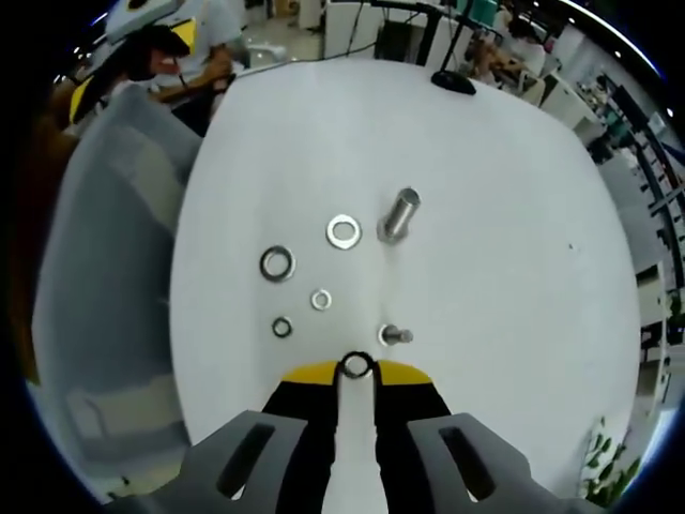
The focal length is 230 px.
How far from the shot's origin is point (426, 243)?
0.23m

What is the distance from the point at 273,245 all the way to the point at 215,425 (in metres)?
0.20

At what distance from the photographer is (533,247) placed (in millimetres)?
240

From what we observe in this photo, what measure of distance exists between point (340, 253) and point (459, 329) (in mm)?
142

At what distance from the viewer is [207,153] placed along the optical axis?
248mm

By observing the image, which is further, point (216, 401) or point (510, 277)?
point (510, 277)

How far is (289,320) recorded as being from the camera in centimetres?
19.5

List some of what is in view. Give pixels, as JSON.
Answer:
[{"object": "small washer", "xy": [355, 367]}]

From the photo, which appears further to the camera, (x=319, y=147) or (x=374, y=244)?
(x=319, y=147)

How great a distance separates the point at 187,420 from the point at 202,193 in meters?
0.27

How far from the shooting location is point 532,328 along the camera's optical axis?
207 mm

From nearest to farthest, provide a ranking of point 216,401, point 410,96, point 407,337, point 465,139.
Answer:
point 407,337
point 216,401
point 465,139
point 410,96

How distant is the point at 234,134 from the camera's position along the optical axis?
261mm

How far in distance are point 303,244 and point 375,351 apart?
0.12 metres

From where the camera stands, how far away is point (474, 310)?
210 mm

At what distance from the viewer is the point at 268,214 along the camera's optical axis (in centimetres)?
22.5

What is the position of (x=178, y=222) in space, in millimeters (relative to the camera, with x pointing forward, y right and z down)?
(218, -211, -49)

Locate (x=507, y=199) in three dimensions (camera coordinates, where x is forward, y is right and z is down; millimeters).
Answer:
(259, 226, -89)
